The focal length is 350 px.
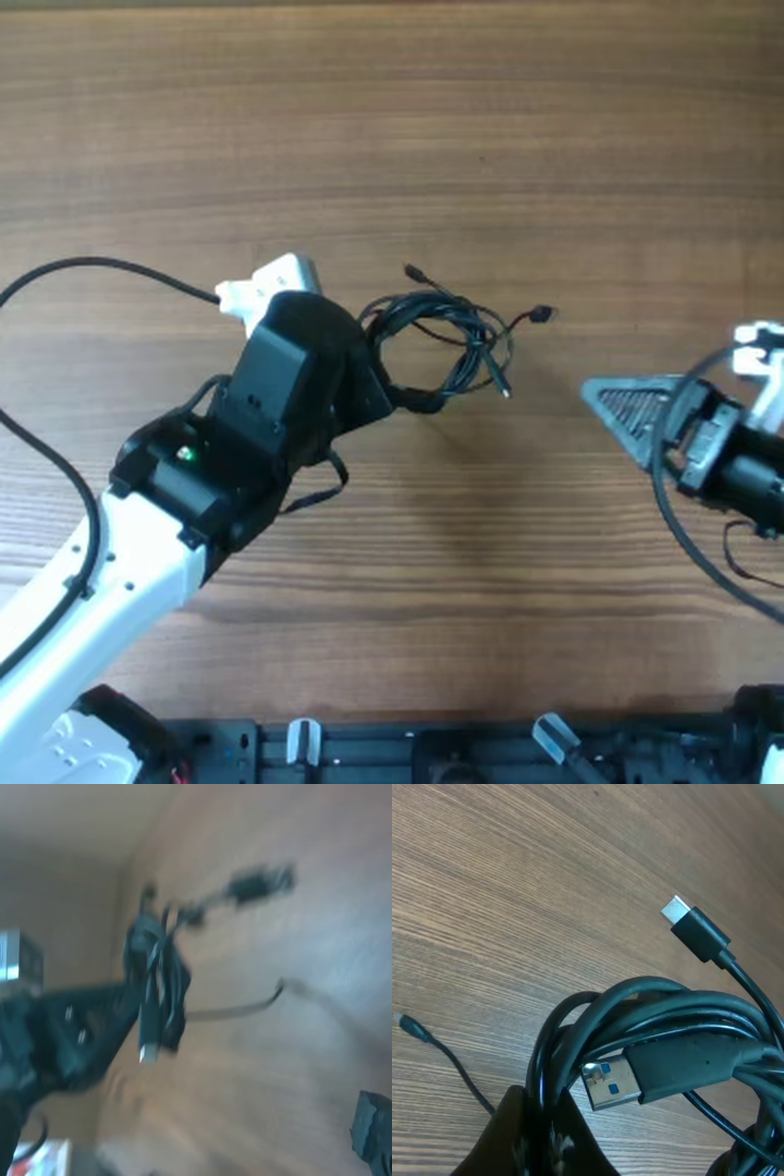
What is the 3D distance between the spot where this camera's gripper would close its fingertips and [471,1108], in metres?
0.167

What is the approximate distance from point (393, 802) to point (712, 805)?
1.325ft

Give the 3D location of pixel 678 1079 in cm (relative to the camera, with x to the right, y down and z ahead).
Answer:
(2.7, 3.1, 11.2)

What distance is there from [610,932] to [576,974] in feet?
0.194

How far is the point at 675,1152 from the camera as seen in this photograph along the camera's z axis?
37.4cm

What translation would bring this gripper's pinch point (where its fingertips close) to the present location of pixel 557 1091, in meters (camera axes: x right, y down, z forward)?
(0.006, -0.006, -0.007)

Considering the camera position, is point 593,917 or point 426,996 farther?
point 593,917

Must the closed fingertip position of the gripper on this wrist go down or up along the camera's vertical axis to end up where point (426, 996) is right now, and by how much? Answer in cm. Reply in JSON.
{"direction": "up", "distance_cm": 2.3}

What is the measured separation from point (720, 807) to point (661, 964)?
10.13 inches

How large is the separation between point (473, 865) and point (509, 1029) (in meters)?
0.126

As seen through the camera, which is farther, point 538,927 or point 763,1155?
point 538,927

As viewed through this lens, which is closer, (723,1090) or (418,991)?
(418,991)

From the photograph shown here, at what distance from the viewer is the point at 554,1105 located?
0.280 feet

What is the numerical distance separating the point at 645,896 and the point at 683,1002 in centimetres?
27.9

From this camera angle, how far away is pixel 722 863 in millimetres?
483

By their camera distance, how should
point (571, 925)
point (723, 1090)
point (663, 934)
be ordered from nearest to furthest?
point (571, 925) → point (663, 934) → point (723, 1090)

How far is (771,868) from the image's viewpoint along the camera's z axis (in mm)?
573

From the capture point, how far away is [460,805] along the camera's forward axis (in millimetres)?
250

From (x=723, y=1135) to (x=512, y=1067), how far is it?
29.7cm

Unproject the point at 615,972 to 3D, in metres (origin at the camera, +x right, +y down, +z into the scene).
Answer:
(0.025, -0.007, 0.340)

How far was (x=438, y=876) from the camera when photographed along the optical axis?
0.235m

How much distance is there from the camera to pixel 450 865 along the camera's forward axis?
0.791ft

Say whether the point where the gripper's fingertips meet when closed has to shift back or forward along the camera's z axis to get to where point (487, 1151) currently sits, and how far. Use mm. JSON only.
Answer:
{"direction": "back", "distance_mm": 35}

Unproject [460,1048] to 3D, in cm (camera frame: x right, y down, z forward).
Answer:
(-8.9, 4.7, 23.5)

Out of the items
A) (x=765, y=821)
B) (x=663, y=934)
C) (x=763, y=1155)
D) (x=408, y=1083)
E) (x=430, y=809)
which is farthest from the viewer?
(x=765, y=821)

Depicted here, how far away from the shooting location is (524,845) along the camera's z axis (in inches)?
11.18

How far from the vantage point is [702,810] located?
46.4cm
